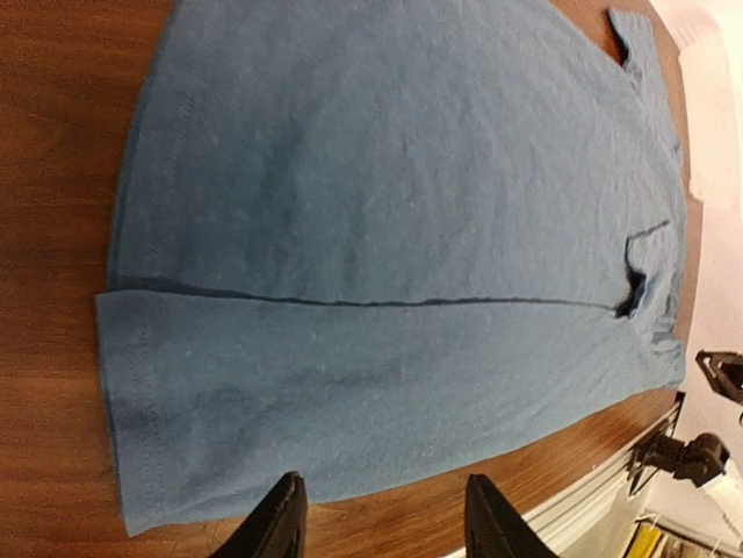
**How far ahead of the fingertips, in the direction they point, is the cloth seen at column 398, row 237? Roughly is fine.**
13 cm

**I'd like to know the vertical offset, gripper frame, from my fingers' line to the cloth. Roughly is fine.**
3 cm up

